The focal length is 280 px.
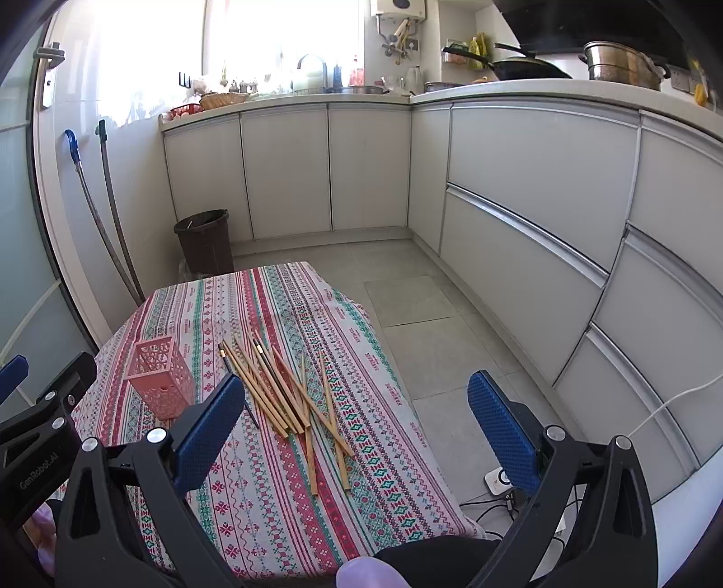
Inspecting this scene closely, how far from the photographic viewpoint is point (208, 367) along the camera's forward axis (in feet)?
1.351

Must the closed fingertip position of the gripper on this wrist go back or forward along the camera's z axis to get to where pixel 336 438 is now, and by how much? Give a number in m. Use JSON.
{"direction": "forward", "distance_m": 0.182}

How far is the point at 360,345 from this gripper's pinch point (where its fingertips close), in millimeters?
335

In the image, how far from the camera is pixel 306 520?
0.225 m

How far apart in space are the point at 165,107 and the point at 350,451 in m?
1.558

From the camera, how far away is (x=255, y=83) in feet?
4.266

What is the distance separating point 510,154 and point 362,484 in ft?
2.565

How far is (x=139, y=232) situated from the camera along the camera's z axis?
2.661 ft

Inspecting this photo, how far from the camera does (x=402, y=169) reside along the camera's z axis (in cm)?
126.1

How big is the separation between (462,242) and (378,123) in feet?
2.291

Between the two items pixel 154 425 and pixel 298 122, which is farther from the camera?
pixel 298 122

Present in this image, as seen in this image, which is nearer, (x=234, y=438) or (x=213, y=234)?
(x=234, y=438)

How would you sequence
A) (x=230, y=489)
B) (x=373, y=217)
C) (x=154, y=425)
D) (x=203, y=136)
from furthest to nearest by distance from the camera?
(x=373, y=217)
(x=203, y=136)
(x=154, y=425)
(x=230, y=489)

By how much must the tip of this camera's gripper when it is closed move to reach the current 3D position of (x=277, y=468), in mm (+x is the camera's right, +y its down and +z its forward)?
(-96, 166, 150)

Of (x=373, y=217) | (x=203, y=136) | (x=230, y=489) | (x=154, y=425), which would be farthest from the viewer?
(x=373, y=217)

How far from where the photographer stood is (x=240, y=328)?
494 millimetres

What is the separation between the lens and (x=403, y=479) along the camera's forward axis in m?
0.266

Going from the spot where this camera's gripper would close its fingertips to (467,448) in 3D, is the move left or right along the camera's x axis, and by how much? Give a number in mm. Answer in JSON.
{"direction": "right", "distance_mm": 252}

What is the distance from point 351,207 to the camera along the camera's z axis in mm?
1337

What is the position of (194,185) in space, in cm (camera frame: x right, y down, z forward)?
(-77.8, -54.4, 108.8)

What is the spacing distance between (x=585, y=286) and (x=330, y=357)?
20.86 inches

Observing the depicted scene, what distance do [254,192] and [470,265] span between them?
0.999 m

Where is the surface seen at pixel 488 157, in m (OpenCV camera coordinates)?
(0.388, -0.416, 0.678)

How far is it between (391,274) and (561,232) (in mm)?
778

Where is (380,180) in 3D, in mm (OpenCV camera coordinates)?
(116, -580, 1279)

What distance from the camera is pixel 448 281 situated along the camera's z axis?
114.3 cm

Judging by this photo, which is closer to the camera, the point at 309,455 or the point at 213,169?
the point at 309,455
